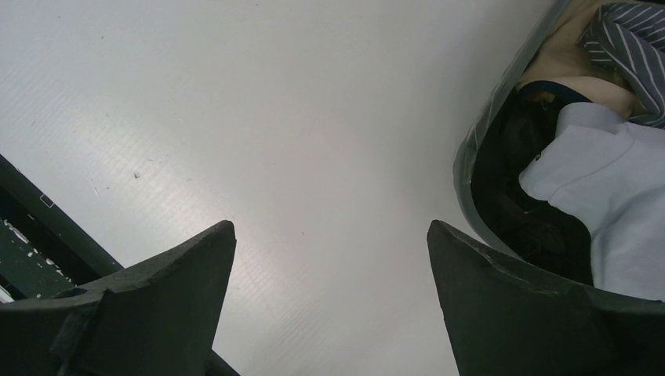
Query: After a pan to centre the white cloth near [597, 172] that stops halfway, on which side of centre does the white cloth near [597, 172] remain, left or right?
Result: right
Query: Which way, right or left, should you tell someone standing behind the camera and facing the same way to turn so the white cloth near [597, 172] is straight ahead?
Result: right
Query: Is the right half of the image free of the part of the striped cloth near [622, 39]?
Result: no
